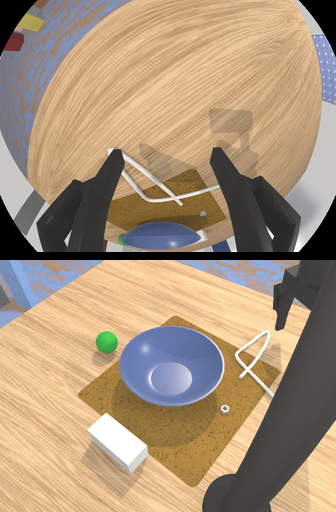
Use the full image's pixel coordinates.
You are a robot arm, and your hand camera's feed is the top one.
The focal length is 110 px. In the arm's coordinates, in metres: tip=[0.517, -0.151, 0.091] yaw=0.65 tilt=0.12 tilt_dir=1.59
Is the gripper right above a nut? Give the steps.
Nut: pixel (203, 213)
Going straight down, the gripper lands at: (164, 141)
Error right in the image ≈ 0.075 m
Error up in the image ≈ -0.177 m
Image right, in the arm's axes = (cos(yaw), sin(yaw)) = (cos(0.65), sin(0.65)) = (0.796, 0.605)
Image up, in the arm's axes = (-sin(yaw), cos(yaw)) = (-0.605, 0.796)
Move = error right * image right + error up * image up = 0.075 * (0.796, 0.605) + (-0.177) * (-0.605, 0.796) = (0.167, -0.096) m
Target = tip + move = (0.517, -0.151) + (0.167, -0.096) = (0.684, -0.247) m
Length of the move = sqrt(0.167^2 + (-0.096)^2) = 0.193 m
Lined up (within 0.02 m)? 0.193 >= 0.02, so no
